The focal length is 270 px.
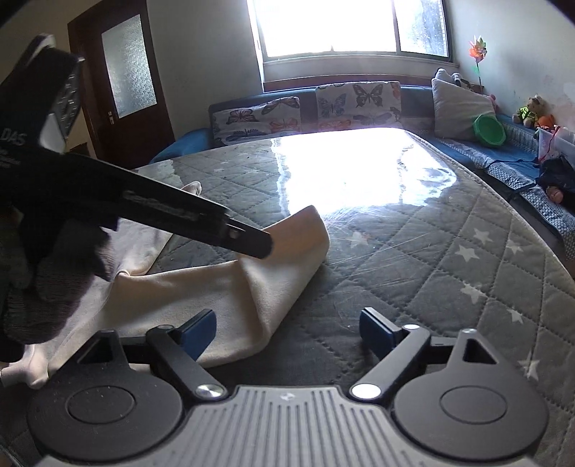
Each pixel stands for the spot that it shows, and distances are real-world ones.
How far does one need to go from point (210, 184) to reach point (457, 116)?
6.356ft

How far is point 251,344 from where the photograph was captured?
0.157 meters

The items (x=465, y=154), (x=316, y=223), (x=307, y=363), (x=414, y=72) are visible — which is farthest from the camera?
(x=414, y=72)

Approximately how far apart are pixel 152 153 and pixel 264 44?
4.964ft

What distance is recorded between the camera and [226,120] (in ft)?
5.415

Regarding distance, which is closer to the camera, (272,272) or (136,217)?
(136,217)

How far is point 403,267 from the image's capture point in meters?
0.201

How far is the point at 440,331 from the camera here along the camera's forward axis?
0.147m

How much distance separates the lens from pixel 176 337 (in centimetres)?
10.1

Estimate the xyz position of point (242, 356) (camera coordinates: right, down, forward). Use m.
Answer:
(-0.027, 0.065, 0.153)

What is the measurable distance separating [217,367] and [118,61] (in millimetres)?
2861

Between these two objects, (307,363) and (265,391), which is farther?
(307,363)

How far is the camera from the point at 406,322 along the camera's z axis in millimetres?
159

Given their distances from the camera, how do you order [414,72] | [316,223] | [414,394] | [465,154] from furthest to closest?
[414,72], [465,154], [316,223], [414,394]

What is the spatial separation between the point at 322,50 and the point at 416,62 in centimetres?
96.4

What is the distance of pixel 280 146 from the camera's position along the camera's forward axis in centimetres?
54.0

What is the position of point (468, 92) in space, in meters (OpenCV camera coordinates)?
(1.382, -1.194, 1.423)

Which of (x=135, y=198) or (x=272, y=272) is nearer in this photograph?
(x=135, y=198)

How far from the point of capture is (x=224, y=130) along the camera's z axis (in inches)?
65.08

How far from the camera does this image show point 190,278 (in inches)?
8.06

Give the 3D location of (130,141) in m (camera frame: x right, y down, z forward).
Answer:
(-1.472, -1.014, 2.058)

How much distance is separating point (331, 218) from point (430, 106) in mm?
1996

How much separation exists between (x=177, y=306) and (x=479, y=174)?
5.480ft
